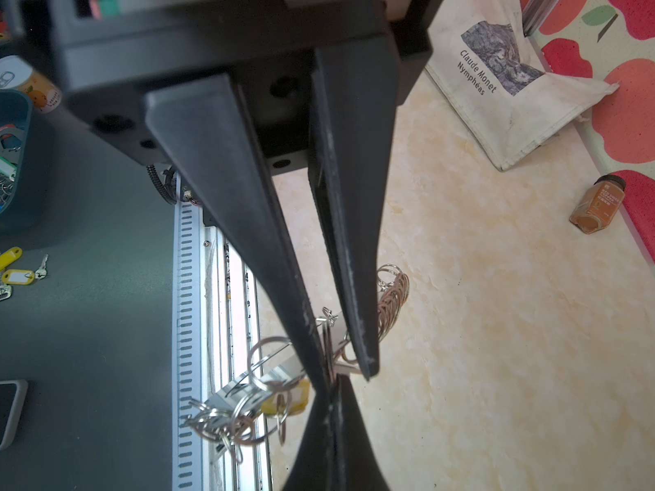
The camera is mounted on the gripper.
The camera is separated from pixel 387,161 by 6.7 cm.
The camera is separated from the brown bottle at 597,203 by 47.7 cm.
The camera is separated from the cloth bag at 501,97 by 50.6 cm.
